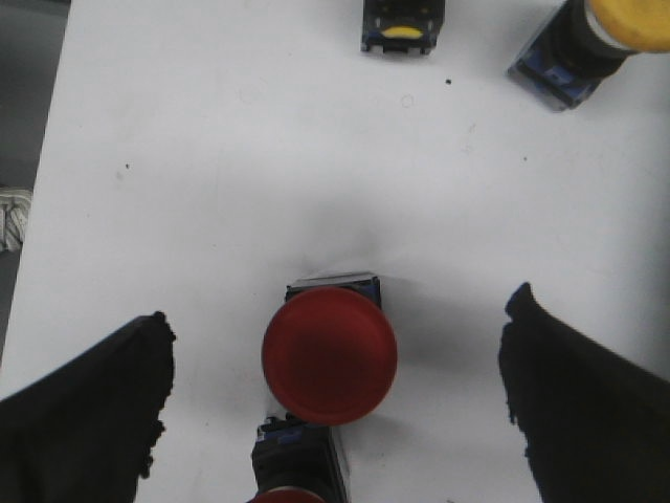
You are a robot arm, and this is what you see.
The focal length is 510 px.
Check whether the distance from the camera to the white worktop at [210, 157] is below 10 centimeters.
no
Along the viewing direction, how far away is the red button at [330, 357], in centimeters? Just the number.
14.4
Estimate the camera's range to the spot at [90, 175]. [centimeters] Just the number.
22.2
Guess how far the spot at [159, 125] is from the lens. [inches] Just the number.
8.7
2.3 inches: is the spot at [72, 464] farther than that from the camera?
yes
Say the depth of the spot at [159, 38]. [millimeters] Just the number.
221
